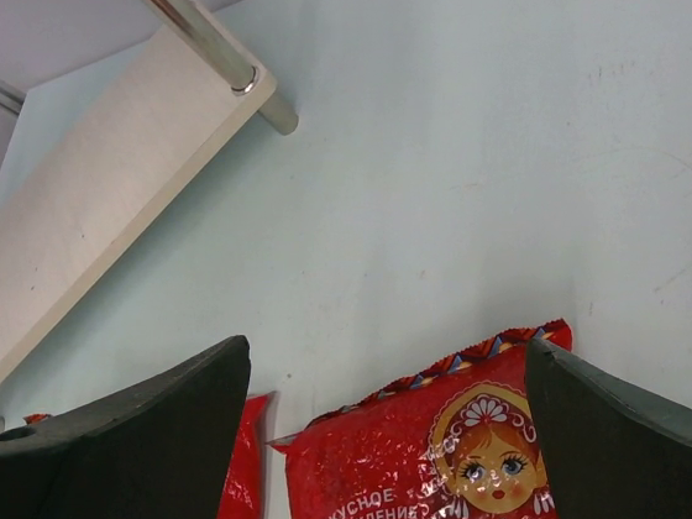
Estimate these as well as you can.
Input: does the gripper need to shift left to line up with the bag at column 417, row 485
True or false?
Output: false
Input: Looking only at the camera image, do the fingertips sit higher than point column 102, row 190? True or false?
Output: false
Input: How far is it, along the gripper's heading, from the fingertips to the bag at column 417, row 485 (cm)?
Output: 0.6 centimeters
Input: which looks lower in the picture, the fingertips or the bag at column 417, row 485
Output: the bag at column 417, row 485
